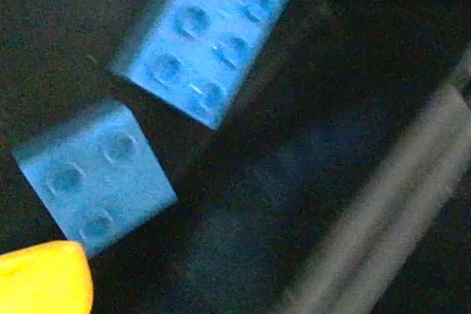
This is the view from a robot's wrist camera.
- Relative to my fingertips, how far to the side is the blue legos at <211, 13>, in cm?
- Around 2.5 centimetres left.
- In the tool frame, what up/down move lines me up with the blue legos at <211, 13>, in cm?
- It's 2.1 centimetres up in the gripper's frame.
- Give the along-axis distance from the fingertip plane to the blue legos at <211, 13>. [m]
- Something like 0.081 metres.
